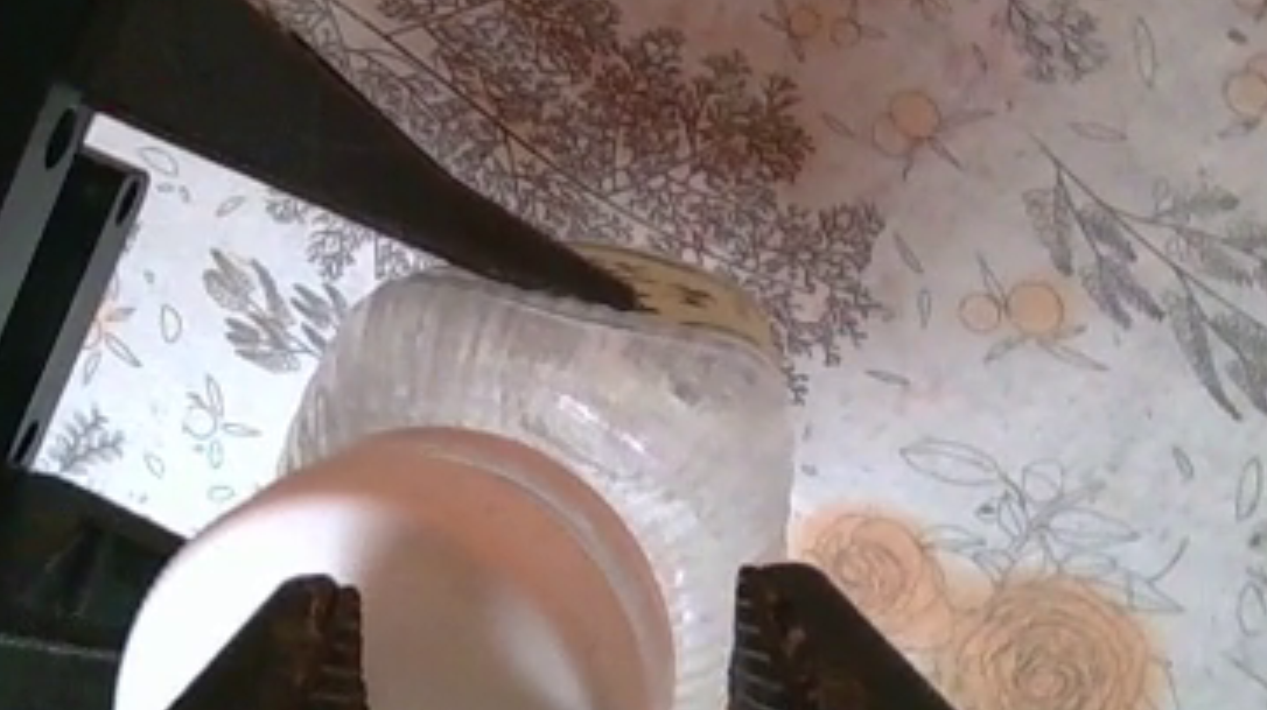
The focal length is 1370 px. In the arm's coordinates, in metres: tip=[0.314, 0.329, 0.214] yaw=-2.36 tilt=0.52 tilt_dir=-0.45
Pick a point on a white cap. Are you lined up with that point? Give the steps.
White cap: at (516, 624)
Where the gripper would land: (654, 463)
Offset right in the image ≈ -0.008 m
Offset up in the image ≈ -0.007 m
Image right, in the arm's axes = (cos(yaw), sin(yaw)) = (cos(-2.36), sin(-2.36)) = (-0.710, -0.704)
Image up, in the arm's axes = (-sin(yaw), cos(yaw)) = (0.704, -0.710)
Move = offset right * image right + offset up * image up = -0.008 * (-0.710, -0.704) + (-0.007) * (0.704, -0.710) = (0.001, 0.011) m
Goal = tip + move = (0.314, 0.329) + (0.001, 0.011) = (0.315, 0.340) m
Distance to move = sqrt(0.001^2 + 0.011^2) = 0.011 m
Lined up (within 0.02 m)? 0.011 < 0.02, so yes
